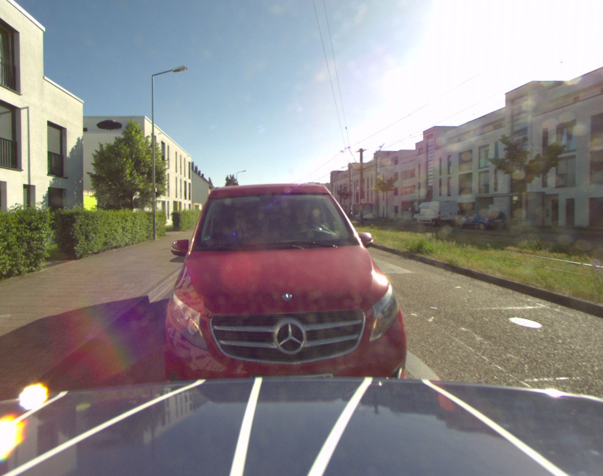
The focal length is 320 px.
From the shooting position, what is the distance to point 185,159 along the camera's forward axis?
39.2 m

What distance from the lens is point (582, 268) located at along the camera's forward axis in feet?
32.4

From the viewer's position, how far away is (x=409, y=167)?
193ft

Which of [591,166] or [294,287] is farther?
[591,166]

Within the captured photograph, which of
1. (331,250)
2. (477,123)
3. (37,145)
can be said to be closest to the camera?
(331,250)

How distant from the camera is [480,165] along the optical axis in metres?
39.1

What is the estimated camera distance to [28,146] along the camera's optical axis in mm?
11022

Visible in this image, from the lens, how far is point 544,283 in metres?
6.50

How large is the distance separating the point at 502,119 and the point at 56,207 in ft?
138

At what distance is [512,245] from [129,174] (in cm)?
1743

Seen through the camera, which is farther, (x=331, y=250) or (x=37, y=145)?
(x=37, y=145)

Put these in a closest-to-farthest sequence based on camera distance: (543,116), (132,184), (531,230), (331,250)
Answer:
(331,250), (132,184), (531,230), (543,116)

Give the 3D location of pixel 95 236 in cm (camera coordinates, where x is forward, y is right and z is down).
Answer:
(973, -671, -3)

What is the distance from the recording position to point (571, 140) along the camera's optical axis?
2918 cm

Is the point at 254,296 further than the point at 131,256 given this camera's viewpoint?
No

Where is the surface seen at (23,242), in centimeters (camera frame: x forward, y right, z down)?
(636, -611, 12)

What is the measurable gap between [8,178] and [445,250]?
14.7m

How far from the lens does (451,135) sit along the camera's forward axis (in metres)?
46.3

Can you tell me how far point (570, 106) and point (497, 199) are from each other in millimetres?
10594

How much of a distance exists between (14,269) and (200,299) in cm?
671

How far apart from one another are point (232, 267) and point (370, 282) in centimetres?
116

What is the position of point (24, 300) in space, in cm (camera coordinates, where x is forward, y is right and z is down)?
(529, -499, 113)

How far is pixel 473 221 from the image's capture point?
93.5ft
